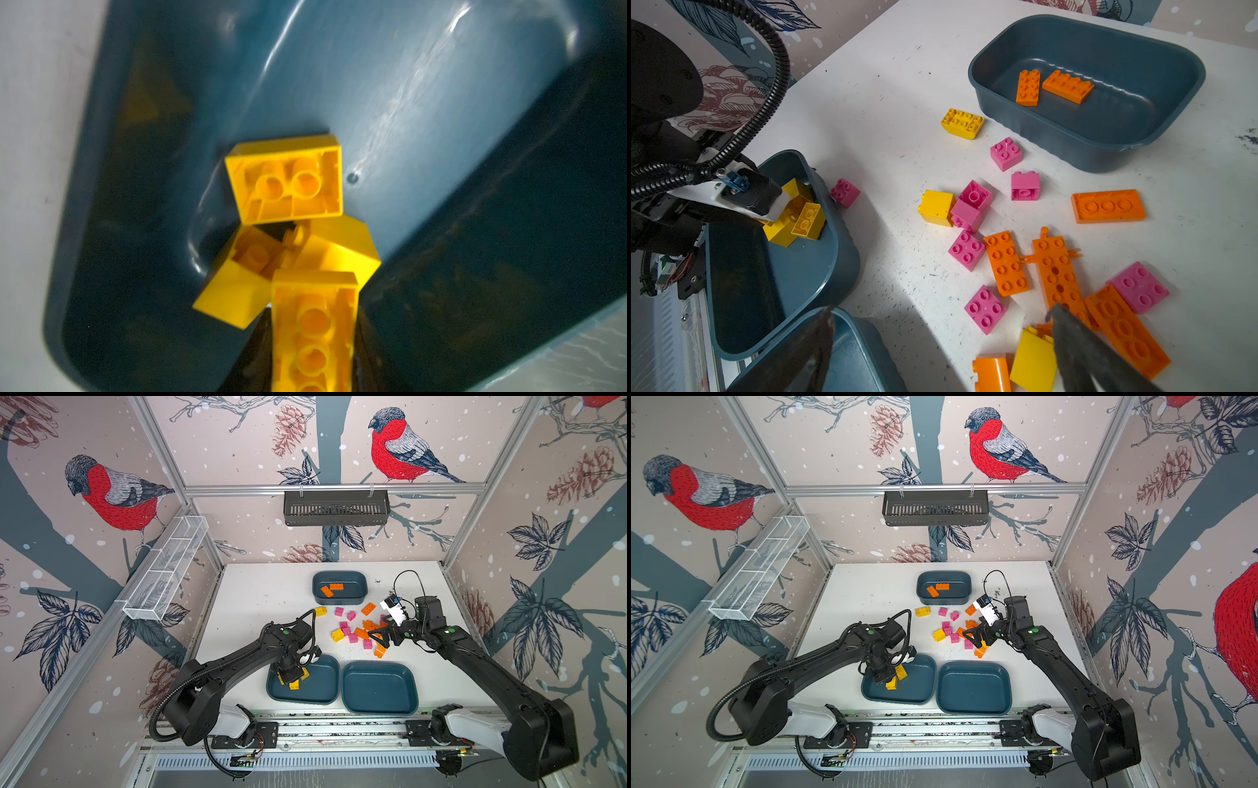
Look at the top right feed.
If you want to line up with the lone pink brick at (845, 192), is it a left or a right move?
My answer: left.
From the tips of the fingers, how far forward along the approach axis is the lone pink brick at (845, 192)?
243 mm along the approach axis.
